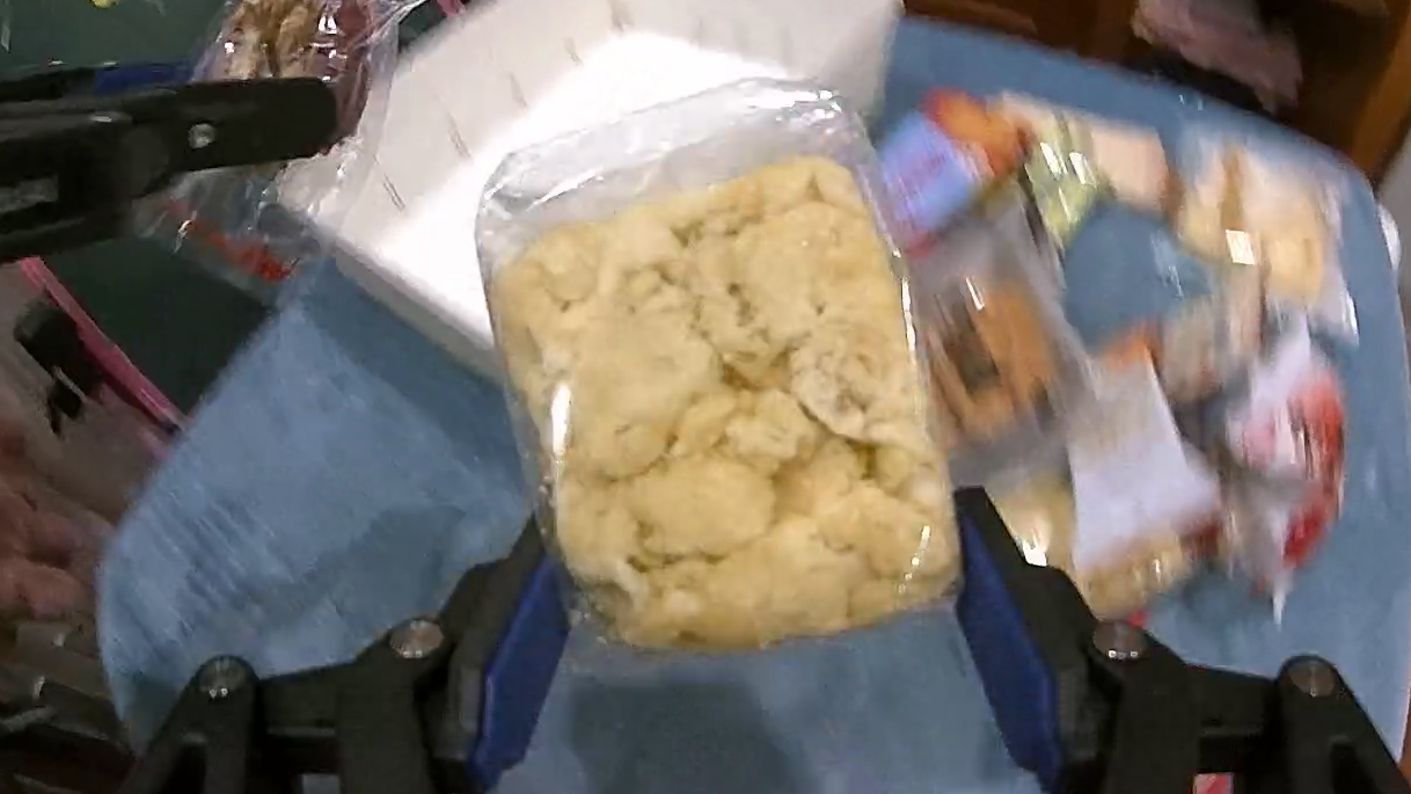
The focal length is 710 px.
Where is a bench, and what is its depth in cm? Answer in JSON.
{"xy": [299, 466], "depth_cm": 30.9}
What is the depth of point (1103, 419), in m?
0.23
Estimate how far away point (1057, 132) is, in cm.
40.8
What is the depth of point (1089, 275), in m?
0.35
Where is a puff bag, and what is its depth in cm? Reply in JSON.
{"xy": [726, 373], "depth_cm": 9.8}
